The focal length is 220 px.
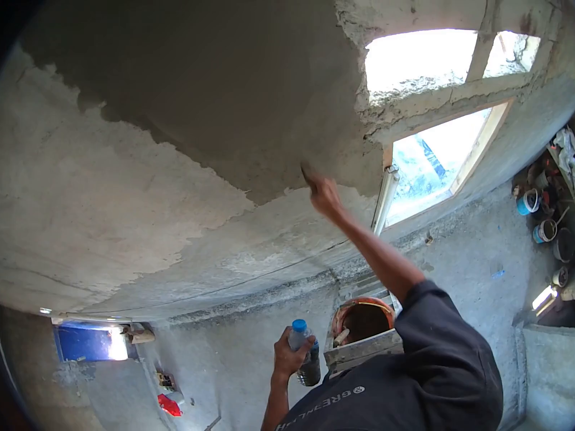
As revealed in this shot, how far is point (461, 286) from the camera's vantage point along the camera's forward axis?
1.870 m

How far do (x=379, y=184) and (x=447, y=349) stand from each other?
0.778 metres

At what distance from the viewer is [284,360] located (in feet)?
1.339

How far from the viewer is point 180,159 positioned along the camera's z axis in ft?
1.481

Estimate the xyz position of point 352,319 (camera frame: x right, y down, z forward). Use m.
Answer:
(0.313, 0.521, 0.985)

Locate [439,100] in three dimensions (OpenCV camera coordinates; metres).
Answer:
(0.442, -0.347, 0.476)

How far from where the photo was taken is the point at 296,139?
496mm

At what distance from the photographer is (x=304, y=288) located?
2.571 m

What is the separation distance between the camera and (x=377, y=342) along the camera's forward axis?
66.0 centimetres

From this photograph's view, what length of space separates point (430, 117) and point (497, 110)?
1.702ft

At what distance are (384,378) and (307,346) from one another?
0.200m

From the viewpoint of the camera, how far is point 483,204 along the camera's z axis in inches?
78.44

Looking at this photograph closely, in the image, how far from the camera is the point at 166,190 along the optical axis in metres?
0.522

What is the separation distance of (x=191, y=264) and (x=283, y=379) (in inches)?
32.63

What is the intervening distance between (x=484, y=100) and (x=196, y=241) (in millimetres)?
1256

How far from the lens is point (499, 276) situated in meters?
1.686

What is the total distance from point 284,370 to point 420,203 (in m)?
1.705

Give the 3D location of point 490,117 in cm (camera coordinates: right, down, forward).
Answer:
(97.2, -48.7, 64.8)
